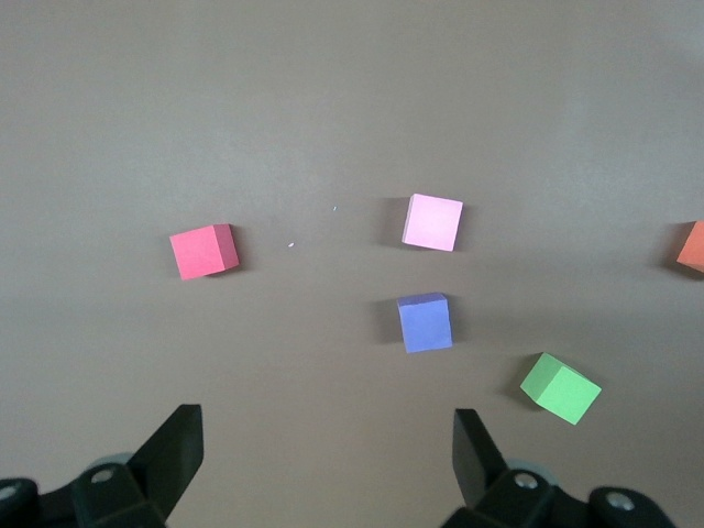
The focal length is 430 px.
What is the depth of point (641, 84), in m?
0.55
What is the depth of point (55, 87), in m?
0.58
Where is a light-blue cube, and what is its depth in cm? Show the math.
Location: (424, 312)
Edge pixels: (402, 325), (448, 319)
Span in the image = sqrt((448 - 402)**2 + (325 - 319)**2) = 46 px
Physical span ~ 5.9 cm
Depth = focal length * physical span / span in the image = 430 * 5.9 / 46 = 55.2 cm
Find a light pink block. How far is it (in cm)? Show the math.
Location: (433, 217)
Edge pixels: (407, 217), (457, 227)
Span in the image = sqrt((457 - 407)**2 + (227 - 217)**2) = 51 px
Physical span ~ 6.2 cm
Depth = focal length * physical span / span in the image = 430 * 6.2 / 51 = 52.3 cm
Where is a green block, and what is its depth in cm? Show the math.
Location: (553, 384)
Edge pixels: (546, 408), (572, 370)
Span in the image = sqrt((572 - 546)**2 + (408 - 370)**2) = 46 px
Physical span ~ 5.9 cm
Depth = focal length * physical span / span in the image = 430 * 5.9 / 46 = 55.2 cm
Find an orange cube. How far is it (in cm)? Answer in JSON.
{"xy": [688, 259], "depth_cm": 55.6}
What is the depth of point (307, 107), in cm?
57.3
